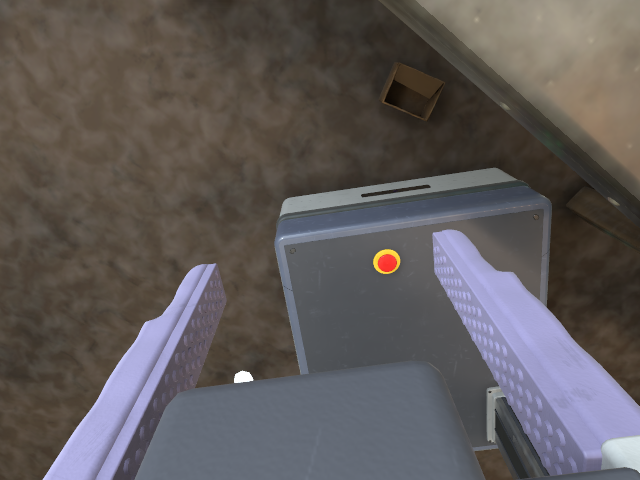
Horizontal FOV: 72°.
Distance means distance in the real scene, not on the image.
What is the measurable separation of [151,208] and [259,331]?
1.330 feet

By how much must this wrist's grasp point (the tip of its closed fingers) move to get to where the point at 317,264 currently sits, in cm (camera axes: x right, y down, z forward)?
(-0.7, 3.3, 61.0)

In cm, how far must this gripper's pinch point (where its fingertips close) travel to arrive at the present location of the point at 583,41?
15.4

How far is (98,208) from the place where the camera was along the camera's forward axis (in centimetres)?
100.7

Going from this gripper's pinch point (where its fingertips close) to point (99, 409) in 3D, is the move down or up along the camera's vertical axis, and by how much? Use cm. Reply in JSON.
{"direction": "down", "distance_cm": 2.7}

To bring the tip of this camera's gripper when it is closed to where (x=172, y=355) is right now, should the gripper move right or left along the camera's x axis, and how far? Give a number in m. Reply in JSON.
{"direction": "left", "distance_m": 0.041}

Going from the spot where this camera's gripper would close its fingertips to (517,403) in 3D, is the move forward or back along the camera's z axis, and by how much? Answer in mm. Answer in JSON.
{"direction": "back", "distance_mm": 72}

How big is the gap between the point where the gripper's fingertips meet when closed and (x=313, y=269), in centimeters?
61.5

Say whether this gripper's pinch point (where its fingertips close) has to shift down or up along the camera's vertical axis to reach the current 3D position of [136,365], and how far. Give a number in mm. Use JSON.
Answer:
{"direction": "down", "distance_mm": 21}

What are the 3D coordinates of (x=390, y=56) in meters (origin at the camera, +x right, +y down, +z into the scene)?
(0.143, -0.372, 0.891)

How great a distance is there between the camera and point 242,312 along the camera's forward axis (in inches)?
43.87

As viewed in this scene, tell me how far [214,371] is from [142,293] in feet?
0.94

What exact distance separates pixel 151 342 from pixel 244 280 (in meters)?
0.97

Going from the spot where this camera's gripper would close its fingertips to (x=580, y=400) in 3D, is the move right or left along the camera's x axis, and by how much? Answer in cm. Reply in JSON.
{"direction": "right", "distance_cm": 4.5}

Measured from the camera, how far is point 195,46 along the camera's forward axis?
88.1 centimetres

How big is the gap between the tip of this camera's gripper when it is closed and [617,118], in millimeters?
160

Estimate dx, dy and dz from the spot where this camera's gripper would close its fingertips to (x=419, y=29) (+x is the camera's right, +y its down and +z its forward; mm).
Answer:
(47, -116, 51)

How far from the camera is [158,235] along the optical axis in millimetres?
1033

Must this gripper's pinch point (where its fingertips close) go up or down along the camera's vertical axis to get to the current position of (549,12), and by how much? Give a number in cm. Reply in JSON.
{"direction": "up", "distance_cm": 11.0}

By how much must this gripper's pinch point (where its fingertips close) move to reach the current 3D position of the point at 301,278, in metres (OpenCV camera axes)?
(-0.036, 0.058, 0.620)
